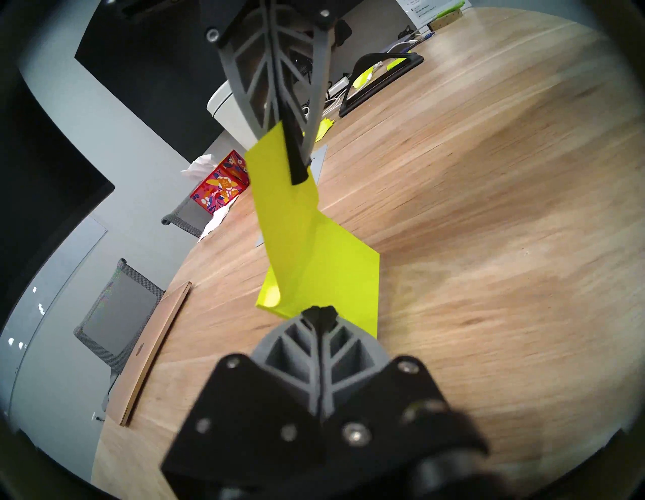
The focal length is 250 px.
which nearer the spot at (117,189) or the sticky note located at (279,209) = the sticky note located at (279,209)
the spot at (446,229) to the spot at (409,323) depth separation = 2.5 centimeters
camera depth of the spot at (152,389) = 33.6 centimeters
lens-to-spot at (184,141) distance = 119.6 centimeters
